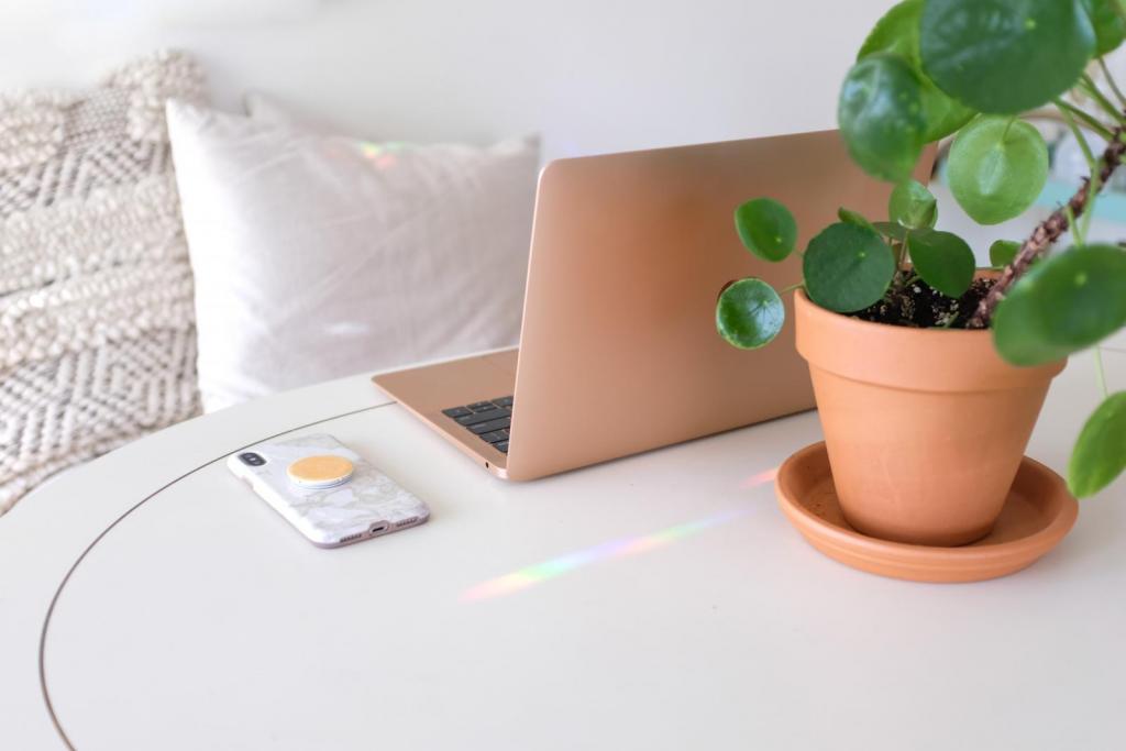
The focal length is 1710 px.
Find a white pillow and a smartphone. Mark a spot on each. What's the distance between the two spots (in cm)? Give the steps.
White pillow: at (343, 250), depth ~ 164.8 cm
Smartphone: at (328, 489), depth ~ 110.8 cm
Offset across the image ~ 20.4 cm
Depth offset = 164.8 - 110.8 = 54.0 cm
Straight-line distance = sqrt(offset across the image**2 + depth offset**2) = sqrt(20.4**2 + 54.0**2) = 57.7 cm
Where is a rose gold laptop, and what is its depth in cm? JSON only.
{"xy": [639, 307], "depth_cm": 110.8}
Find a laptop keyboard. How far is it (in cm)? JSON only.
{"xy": [485, 420], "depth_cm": 122.5}
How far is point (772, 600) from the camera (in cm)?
99.8
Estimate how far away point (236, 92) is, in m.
1.792
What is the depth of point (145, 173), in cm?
164.1
